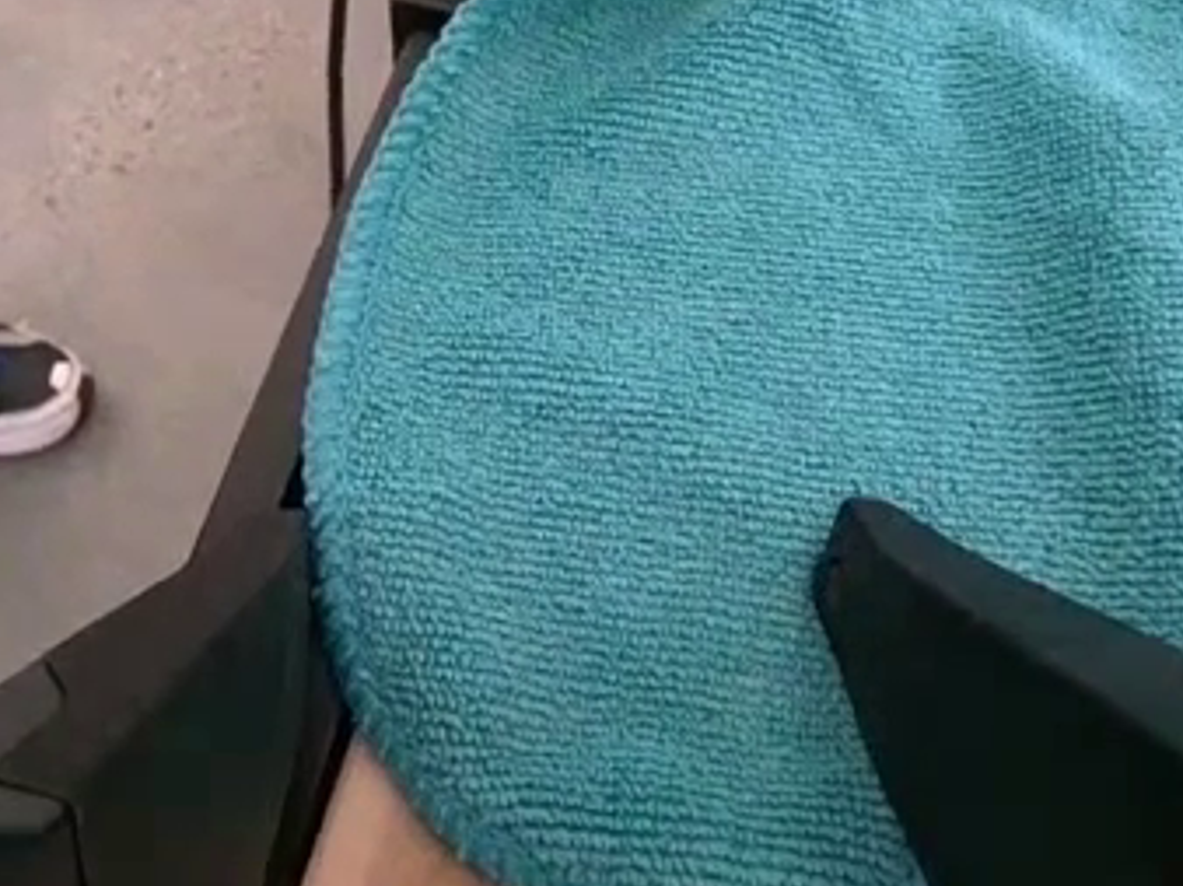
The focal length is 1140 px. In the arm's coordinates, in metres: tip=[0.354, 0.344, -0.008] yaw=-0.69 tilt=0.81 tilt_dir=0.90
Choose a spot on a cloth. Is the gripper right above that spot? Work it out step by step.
Cloth: at (992, 173)
Going straight down, the gripper lands at: (598, 570)
Gap right in the image ≈ 0.048 m
Gap up in the image ≈ 0.047 m
Image right, in the arm's axes = (cos(yaw), sin(yaw)) = (cos(-0.69), sin(-0.69)) = (0.771, -0.637)
Image up, in the arm's axes = (-sin(yaw), cos(yaw)) = (0.637, 0.771)
Move = gap right × image right + gap up × image up = 0.048 × (0.771, -0.637) + 0.047 × (0.637, 0.771) = (0.067, 0.006) m
Goal = tip + move = (0.354, 0.344) + (0.067, 0.006) = (0.421, 0.350) m
Length of the move = √(0.067² + 0.006²) = 0.067 m
Lined up (within 0.02 m)? 0.067 ≥ 0.02, so no
